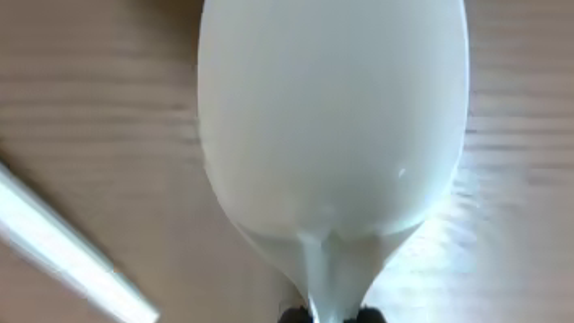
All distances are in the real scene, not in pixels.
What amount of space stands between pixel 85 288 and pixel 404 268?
0.283 feet

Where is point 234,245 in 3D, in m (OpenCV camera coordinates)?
(-0.013, 0.021, 0.135)

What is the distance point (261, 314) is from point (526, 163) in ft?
0.27

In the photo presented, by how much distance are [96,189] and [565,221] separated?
0.371 feet

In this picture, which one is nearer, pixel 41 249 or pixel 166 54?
pixel 166 54

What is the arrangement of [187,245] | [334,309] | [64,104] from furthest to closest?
1. [187,245]
2. [64,104]
3. [334,309]

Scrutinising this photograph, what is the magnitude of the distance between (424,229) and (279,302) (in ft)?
0.15

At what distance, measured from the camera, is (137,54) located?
0.350ft

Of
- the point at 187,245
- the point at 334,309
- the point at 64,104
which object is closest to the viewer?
the point at 334,309

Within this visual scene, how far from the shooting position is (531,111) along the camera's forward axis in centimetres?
10.8

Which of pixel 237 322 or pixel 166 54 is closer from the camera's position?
pixel 166 54

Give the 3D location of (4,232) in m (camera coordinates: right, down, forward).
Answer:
(-0.070, 0.018, 0.136)

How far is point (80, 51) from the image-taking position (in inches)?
4.21

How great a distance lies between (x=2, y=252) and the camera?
141 mm

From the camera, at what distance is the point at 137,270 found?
142 mm

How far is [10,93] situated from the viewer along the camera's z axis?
0.11 m

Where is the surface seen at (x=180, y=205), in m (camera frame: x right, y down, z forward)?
(-0.025, 0.010, 0.128)

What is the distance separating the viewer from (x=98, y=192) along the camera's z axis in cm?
12.8

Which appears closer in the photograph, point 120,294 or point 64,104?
point 64,104

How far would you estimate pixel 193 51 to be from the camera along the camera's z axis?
105mm

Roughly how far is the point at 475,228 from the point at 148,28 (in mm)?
88

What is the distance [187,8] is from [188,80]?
0.049 feet

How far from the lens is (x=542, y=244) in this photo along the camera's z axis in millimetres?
129
